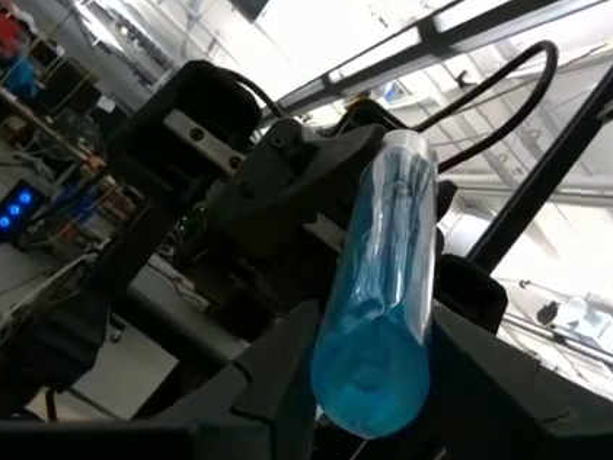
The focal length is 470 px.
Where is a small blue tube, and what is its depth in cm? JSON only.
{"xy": [372, 347], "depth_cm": 8.7}
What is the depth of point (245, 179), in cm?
18.9
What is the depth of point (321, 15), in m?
3.515
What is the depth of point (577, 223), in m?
3.578
